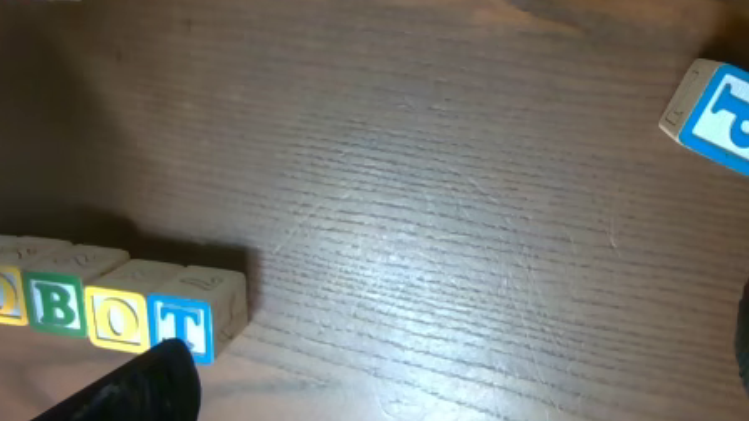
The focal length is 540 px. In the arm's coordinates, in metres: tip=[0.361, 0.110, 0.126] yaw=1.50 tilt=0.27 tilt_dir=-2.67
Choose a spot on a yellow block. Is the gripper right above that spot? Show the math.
Yellow block: at (117, 324)
Where the gripper would land: (501, 191)
Gap right in the picture ≈ -0.163 m
Gap up in the picture ≈ -0.061 m
Picture right, in the arm's axes = (cos(yaw), sin(yaw)) = (cos(1.50), sin(1.50)) = (0.071, 0.997)
Picture up, in the arm's axes = (-sin(yaw), cos(yaw)) = (-0.997, 0.071)
Move = gap right × picture right + gap up × picture up = -0.163 × (0.071, 0.997) + (-0.061) × (-0.997, 0.071) = (0.049, -0.167) m
Target = tip + move = (0.361, 0.110) + (0.049, -0.167) = (0.410, -0.057) m
Distance to move = √(0.049² + (-0.167)²) = 0.174 m
Lined up (within 0.02 m)? 0.174 ≥ 0.02, so no
